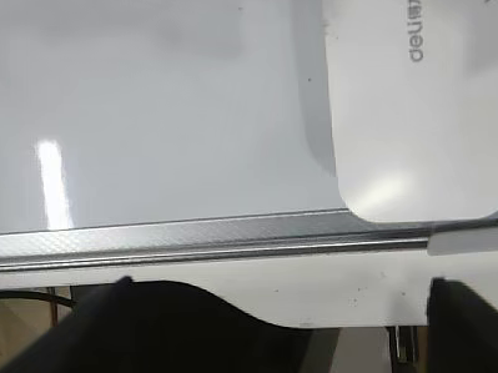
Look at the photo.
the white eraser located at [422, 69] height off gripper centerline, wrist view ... 2.7cm up
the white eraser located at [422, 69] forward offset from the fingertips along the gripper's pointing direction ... 10.0cm
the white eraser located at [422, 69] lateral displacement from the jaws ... 5.1cm to the right
